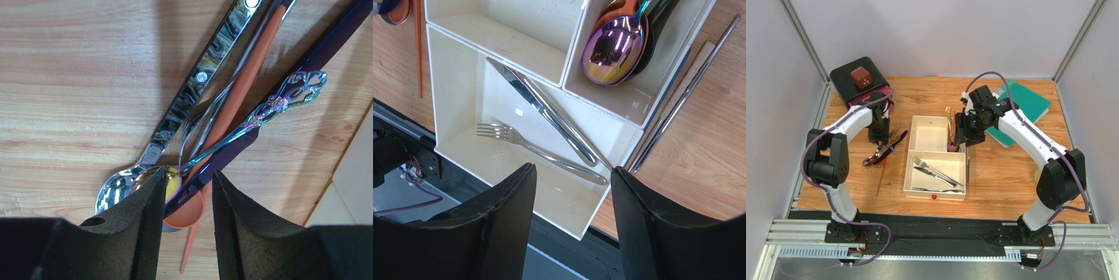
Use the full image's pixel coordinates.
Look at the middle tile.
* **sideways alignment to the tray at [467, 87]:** 13.7 centimetres to the left
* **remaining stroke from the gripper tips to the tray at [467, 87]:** 17.8 centimetres
